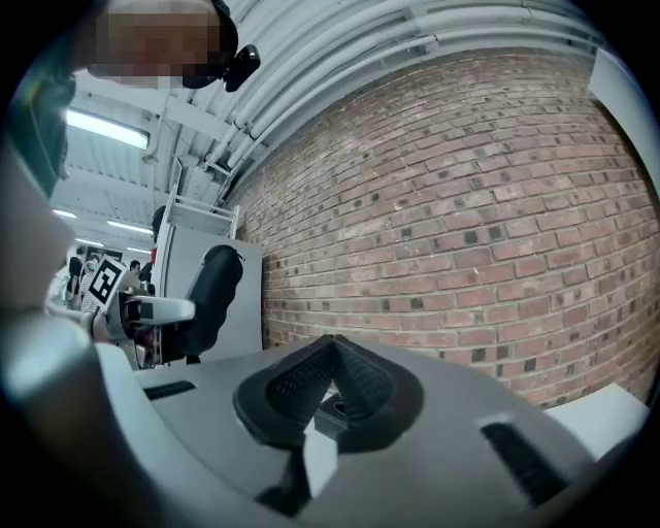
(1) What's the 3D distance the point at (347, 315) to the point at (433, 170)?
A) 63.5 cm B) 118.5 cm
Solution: A)
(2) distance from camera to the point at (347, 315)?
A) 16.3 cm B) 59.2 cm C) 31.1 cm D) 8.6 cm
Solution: B)
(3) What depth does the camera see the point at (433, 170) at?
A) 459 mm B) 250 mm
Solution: A)
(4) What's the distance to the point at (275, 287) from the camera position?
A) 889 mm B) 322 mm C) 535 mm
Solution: A)
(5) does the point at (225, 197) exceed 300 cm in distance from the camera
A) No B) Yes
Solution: A)
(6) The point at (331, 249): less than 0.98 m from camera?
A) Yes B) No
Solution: A)
